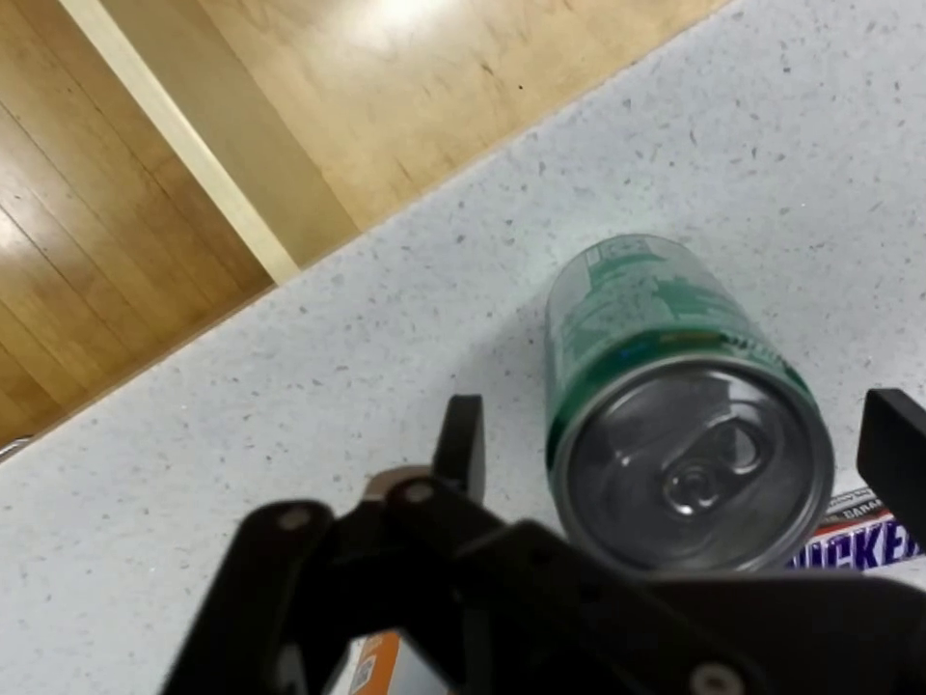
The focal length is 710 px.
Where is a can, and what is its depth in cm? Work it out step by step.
Position in the image: (691, 457)
Endpoints: (546, 404), (815, 401)
Span in pixels = sqrt((815 - 546)^2 + (404 - 401)^2) = 269 px
Physical span: about 5.2 cm
Depth = focal length * physical span / span in pixels = 710 * 5.2 / 269 = 13.7 cm
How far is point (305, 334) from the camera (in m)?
0.229
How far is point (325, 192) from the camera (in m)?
0.359
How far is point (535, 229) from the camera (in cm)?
21.9
